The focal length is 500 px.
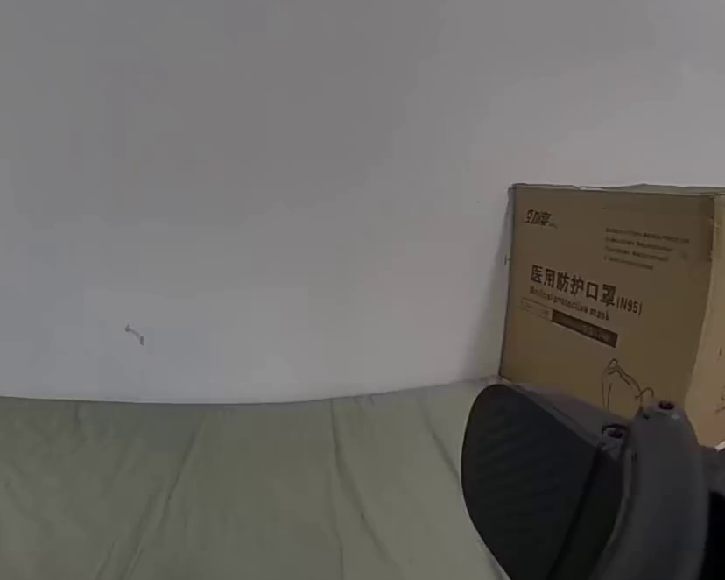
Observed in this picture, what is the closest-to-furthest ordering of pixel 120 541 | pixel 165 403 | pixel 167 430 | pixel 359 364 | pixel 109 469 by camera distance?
pixel 120 541
pixel 109 469
pixel 167 430
pixel 165 403
pixel 359 364

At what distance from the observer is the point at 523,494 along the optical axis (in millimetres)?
88

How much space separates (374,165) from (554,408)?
1.074 meters

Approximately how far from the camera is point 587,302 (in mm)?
1039

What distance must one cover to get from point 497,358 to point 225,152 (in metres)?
0.893

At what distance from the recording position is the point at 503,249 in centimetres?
129.3

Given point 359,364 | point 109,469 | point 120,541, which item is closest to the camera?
point 120,541

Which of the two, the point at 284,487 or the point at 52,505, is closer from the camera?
the point at 52,505

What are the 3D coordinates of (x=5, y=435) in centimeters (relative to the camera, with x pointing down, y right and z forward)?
(32.9, -64.8, 78.0)

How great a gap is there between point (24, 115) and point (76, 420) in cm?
66.9

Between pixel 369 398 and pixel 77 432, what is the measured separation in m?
0.652

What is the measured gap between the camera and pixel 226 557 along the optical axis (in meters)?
0.629

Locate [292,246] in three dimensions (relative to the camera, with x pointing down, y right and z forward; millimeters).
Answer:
(-95, -154, 1090)

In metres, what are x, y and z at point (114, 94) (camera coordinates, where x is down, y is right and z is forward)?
(-0.400, -0.507, 0.880)

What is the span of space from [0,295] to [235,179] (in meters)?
0.593

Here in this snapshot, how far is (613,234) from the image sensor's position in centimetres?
95.2

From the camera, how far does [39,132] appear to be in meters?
0.841

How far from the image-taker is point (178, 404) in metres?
1.062

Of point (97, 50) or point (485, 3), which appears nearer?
point (97, 50)

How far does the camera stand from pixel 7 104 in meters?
0.799

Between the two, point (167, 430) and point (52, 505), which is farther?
point (167, 430)

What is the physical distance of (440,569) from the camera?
645 mm

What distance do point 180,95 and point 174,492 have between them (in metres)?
0.778
